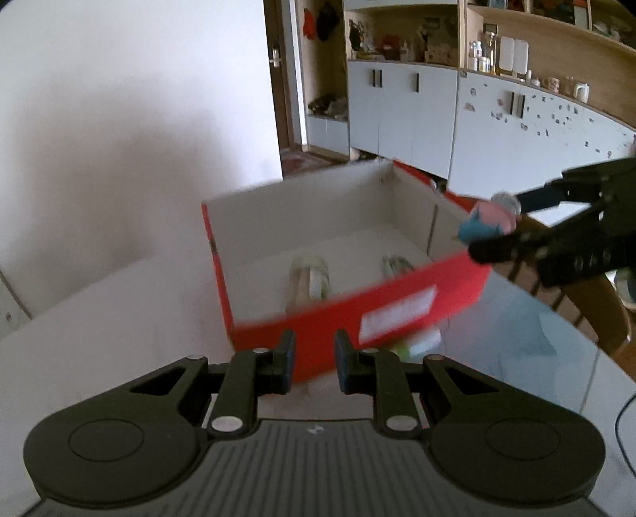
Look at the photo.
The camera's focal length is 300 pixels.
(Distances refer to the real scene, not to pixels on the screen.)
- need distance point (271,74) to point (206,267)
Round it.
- Approx. 2.7 meters.
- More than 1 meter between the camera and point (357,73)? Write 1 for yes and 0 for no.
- 1
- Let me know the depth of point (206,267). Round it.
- Approx. 0.4 meters.
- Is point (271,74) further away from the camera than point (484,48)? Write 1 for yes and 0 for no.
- 1
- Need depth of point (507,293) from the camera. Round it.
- Approx. 0.3 meters.
